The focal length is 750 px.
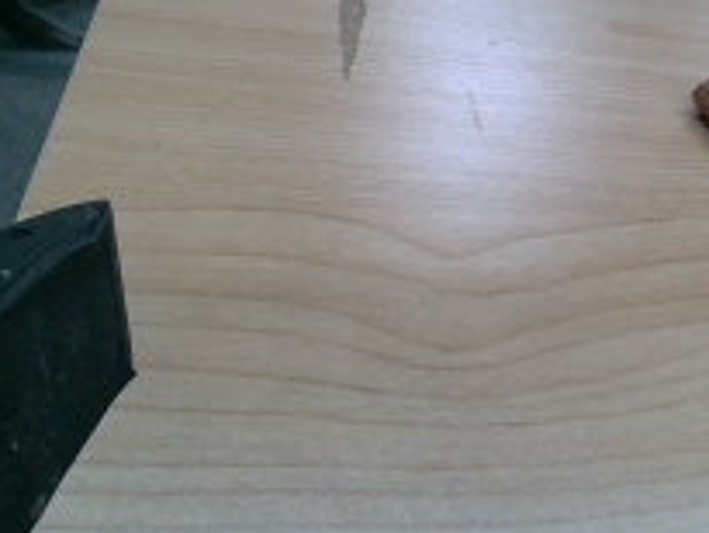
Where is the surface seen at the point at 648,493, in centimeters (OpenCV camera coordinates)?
(5.2, 4.0, 13.2)

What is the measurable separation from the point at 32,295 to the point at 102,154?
111mm

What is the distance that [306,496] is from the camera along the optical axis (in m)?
0.127

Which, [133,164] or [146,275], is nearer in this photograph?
[146,275]

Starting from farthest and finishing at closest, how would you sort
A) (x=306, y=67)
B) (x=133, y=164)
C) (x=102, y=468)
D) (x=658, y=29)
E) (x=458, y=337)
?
1. (x=658, y=29)
2. (x=306, y=67)
3. (x=133, y=164)
4. (x=458, y=337)
5. (x=102, y=468)

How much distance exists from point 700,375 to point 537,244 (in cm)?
4.5

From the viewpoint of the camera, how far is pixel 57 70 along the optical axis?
1.243m

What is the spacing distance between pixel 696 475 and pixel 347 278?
77mm

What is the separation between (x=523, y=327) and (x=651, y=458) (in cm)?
3.5

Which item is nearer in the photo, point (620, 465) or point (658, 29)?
point (620, 465)

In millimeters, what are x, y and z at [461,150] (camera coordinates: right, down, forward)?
(28, -30, 190)

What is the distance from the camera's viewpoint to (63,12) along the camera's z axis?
1.284 m

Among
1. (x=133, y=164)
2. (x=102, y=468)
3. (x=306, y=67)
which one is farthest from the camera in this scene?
(x=306, y=67)

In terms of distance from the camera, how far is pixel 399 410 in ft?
0.456

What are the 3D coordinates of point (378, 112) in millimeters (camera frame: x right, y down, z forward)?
(7, -41, 197)

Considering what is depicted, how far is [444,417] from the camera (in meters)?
0.139

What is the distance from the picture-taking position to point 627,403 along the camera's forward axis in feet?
0.472

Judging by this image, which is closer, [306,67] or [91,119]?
[91,119]

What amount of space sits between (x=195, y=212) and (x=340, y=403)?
0.056 metres

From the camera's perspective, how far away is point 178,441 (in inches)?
5.20

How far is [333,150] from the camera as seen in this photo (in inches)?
7.31

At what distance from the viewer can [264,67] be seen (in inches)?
8.14
